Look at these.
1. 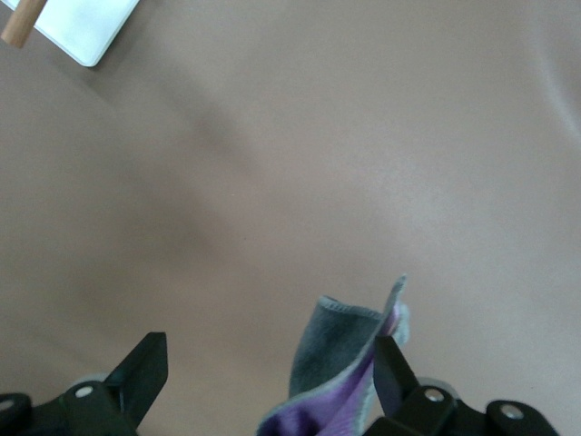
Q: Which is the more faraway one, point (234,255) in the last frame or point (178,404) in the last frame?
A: point (178,404) in the last frame
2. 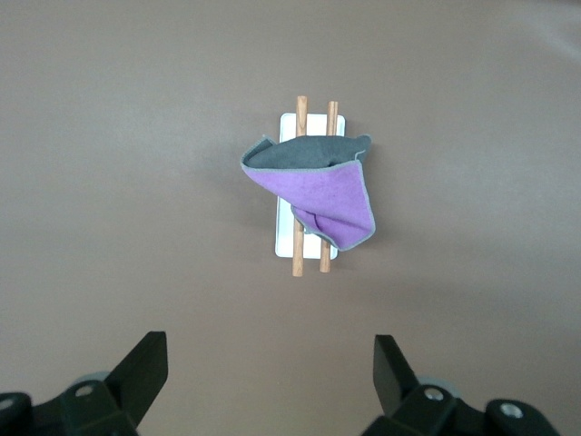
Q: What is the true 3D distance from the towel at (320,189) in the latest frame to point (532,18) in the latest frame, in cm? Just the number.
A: 47.0
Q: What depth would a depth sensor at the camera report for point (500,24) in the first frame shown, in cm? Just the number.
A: 40.0
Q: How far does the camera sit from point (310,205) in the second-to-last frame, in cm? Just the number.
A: 45.9
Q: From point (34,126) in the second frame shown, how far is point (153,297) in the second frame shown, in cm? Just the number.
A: 36.1
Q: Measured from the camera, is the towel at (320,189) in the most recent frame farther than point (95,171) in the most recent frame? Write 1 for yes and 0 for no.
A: 0
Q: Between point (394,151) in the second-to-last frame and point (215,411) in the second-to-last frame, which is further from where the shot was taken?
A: point (215,411) in the second-to-last frame
